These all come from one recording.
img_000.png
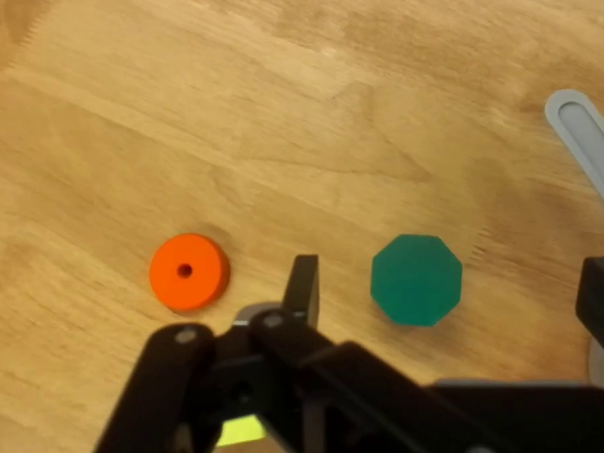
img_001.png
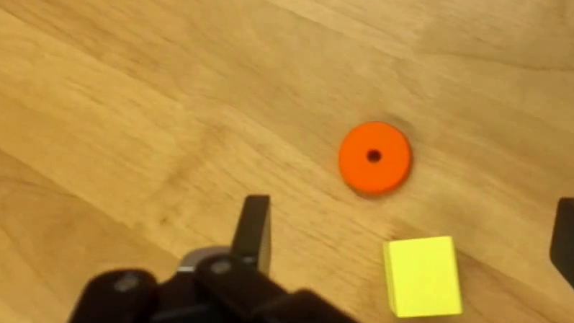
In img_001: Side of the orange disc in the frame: right.
